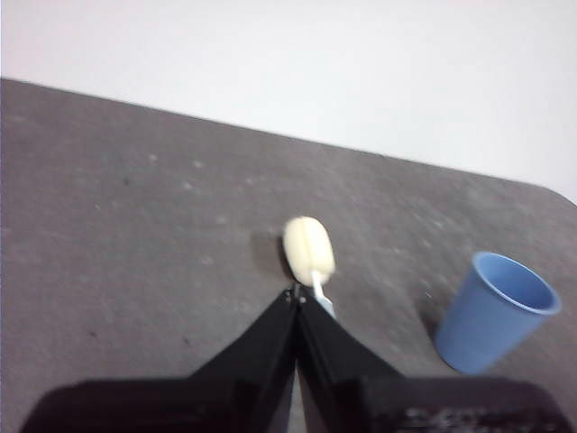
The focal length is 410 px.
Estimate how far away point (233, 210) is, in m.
0.542
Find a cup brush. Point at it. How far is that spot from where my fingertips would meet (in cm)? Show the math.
Where the fingertips would meet: pixel (295, 299), depth ≈ 13.3 cm
Cup brush: pixel (309, 252), depth ≈ 43.9 cm
Ahead = object depth − fingertip depth = 43.9 − 13.3 = 30.6 cm
Right of the fingertips ≈ 1.6 cm
Down from the fingertips ≈ 1.1 cm
Straight-line distance = √(ahead² + right² + down²) = √(30.6² + 1.6² + 1.1²) = 30.7 cm
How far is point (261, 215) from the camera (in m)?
0.552
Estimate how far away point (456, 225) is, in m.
0.718
